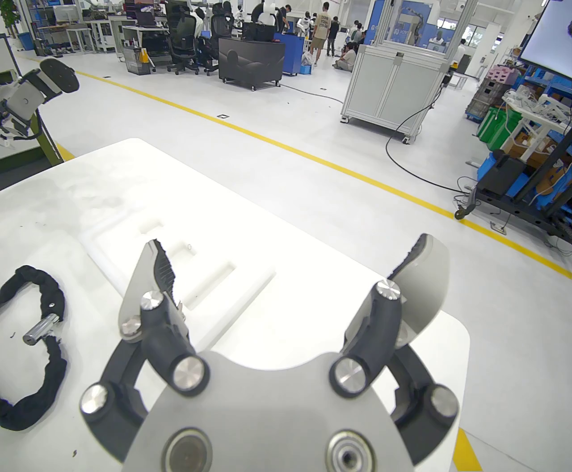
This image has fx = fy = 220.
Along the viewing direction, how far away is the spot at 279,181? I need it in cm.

164.8 cm

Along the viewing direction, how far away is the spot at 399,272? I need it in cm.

8.6 cm

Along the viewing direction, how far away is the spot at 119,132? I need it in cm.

189.1 cm

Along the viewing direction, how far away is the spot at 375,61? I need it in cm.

223.3 cm

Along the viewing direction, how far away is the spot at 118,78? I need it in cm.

307.6 cm

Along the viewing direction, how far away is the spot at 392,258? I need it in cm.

123.8 cm

